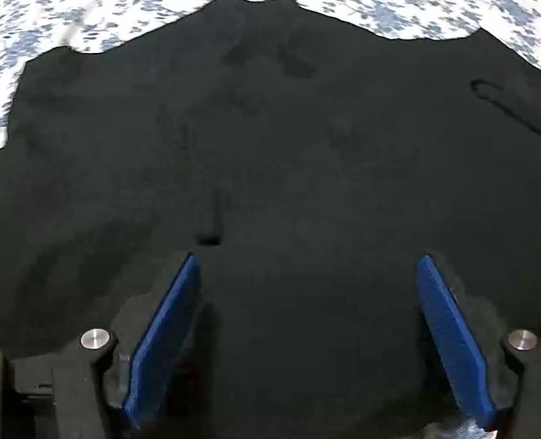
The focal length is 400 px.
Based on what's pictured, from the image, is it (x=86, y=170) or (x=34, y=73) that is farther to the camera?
(x=34, y=73)

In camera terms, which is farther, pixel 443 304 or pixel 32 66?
pixel 32 66

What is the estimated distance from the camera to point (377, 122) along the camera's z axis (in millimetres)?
223

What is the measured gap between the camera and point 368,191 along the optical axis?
18.9cm

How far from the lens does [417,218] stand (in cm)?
17.4

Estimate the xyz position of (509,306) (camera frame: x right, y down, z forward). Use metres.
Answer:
(0.093, 0.038, 0.140)

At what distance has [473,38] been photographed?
357 millimetres

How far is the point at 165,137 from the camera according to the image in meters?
0.218

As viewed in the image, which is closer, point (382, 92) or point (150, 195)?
point (150, 195)

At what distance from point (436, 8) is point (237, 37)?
32.2 cm

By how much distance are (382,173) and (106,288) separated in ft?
0.455

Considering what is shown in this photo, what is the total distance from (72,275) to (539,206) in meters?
0.214

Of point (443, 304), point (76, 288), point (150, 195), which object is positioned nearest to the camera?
point (443, 304)

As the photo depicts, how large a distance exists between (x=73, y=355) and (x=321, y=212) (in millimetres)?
127

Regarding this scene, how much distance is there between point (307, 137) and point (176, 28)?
0.608ft

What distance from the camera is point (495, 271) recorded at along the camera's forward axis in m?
0.152

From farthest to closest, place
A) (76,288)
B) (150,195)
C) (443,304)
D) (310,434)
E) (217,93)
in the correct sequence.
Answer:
(217,93) > (150,195) > (76,288) > (310,434) > (443,304)

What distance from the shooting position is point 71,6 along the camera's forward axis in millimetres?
425

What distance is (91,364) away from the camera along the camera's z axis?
0.242 feet

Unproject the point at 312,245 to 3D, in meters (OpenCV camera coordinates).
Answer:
(0.017, 0.011, 0.167)

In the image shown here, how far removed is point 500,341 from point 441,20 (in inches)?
18.53

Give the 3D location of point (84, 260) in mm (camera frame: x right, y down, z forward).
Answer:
(-76, 19, 155)

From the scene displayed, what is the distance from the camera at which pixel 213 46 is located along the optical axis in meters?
0.284
